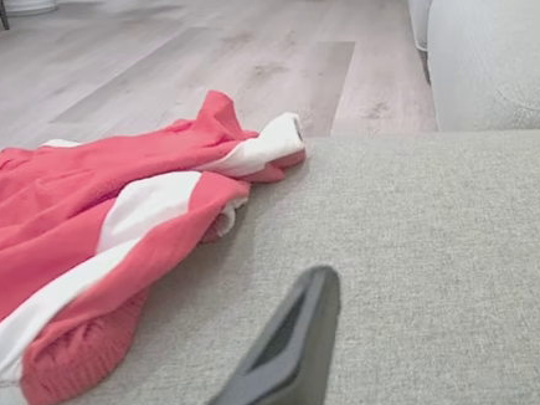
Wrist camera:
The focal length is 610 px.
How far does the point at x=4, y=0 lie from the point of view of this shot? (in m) ~3.116 m
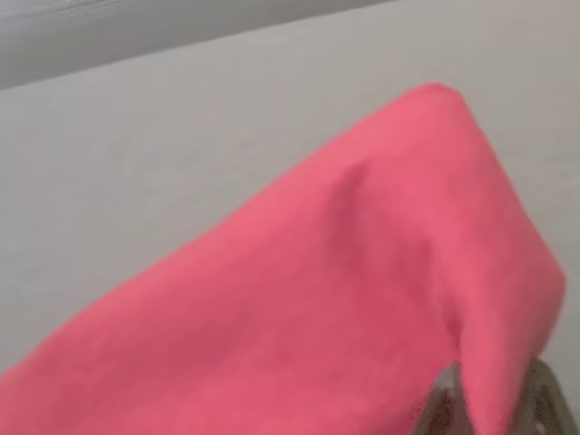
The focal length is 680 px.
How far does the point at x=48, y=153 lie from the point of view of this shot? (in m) ~0.316 m
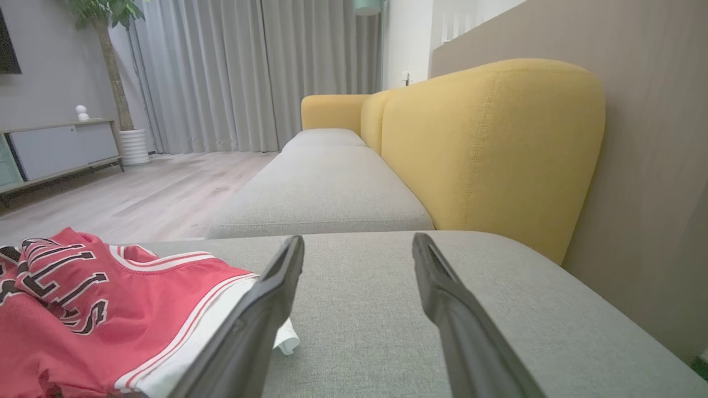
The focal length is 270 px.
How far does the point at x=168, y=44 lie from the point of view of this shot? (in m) ~3.083 m
